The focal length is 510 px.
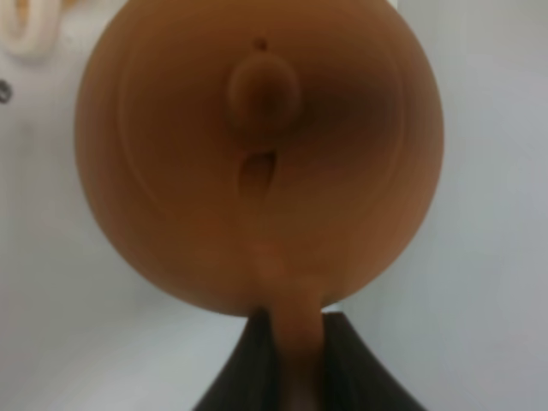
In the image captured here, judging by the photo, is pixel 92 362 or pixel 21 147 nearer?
pixel 21 147

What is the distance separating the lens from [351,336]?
0.335 ft

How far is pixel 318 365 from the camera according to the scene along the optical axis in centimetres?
10.2

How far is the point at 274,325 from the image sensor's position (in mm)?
105

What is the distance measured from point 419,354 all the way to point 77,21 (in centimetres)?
35.5

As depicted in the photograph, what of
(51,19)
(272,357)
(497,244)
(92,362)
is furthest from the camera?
(497,244)

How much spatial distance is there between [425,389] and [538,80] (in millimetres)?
248

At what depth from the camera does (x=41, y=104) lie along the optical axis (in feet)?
0.565

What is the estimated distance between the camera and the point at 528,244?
1.157 ft

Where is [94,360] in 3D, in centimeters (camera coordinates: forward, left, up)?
(22.1, 7.6, -6.4)

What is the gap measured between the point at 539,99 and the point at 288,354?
1.009 feet

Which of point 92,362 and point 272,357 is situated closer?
point 272,357

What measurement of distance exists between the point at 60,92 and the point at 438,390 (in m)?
0.361

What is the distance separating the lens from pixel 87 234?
0.201m

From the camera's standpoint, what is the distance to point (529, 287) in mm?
357

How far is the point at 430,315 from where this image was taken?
407mm

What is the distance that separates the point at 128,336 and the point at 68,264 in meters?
0.053

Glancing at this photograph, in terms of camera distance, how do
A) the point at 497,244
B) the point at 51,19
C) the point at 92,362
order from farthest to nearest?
1. the point at 497,244
2. the point at 92,362
3. the point at 51,19

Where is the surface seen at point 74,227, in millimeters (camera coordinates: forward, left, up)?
(195, 74, -7)

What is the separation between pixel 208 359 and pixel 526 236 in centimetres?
22.6

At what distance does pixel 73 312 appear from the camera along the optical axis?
206 mm

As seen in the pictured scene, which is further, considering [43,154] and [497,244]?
[497,244]

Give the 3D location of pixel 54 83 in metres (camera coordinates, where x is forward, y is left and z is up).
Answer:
(0.174, 0.073, 0.042)
